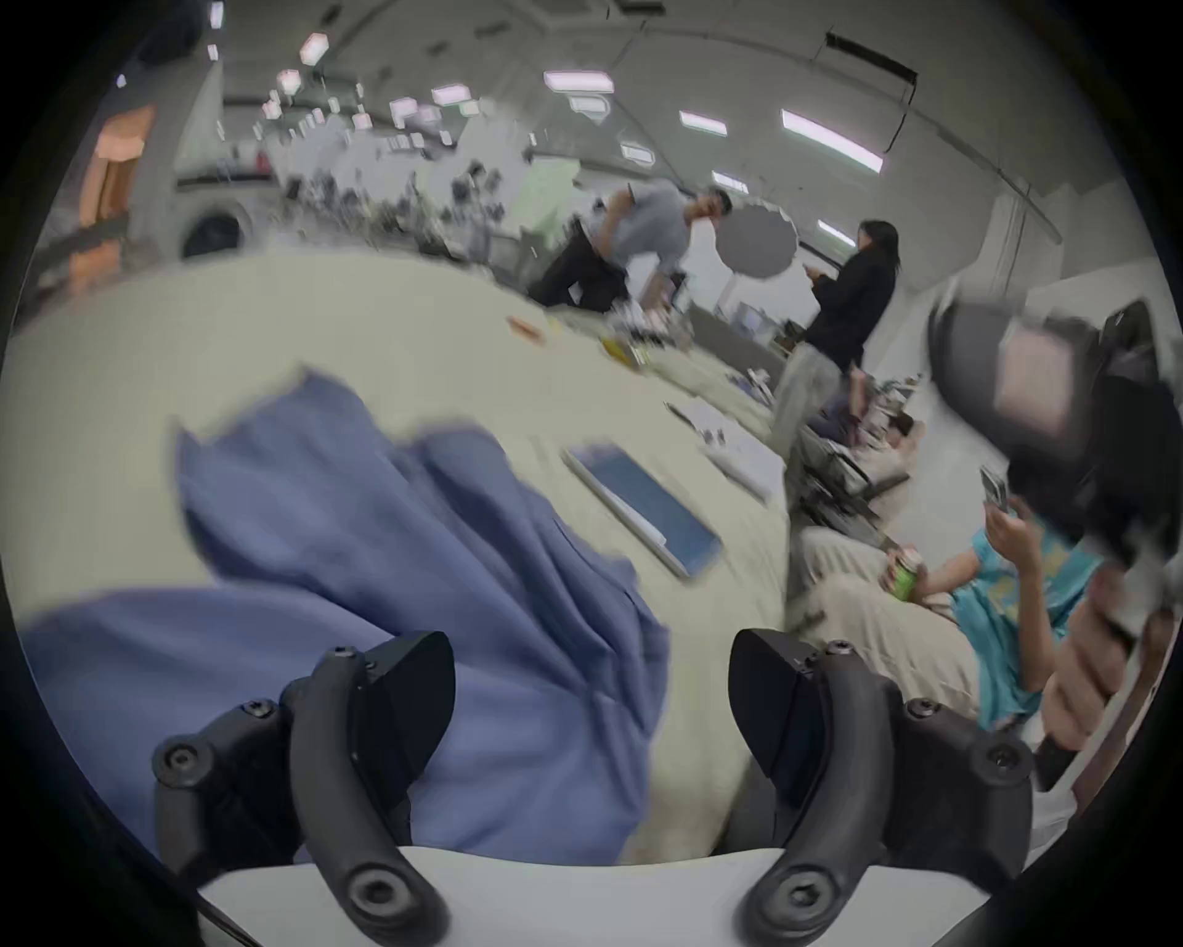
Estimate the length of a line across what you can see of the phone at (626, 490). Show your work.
Real size: about 15.6 cm
Edges: (579, 447), (707, 565)
Size in pixels = sqrt((707 - 579)^2 + (565 - 447)^2) = 174 px
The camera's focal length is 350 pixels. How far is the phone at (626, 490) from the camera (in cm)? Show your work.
Distance = focal length * real size / size in pixels = 350 * 15.6 / 174 = 31.4 cm
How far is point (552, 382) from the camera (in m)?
0.459
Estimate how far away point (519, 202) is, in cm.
438.1
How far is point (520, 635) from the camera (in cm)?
15.2
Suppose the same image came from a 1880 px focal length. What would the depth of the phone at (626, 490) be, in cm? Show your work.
Distance = focal length * real size / size in pixels = 1880 * 15.6 / 174 = 168.6 cm
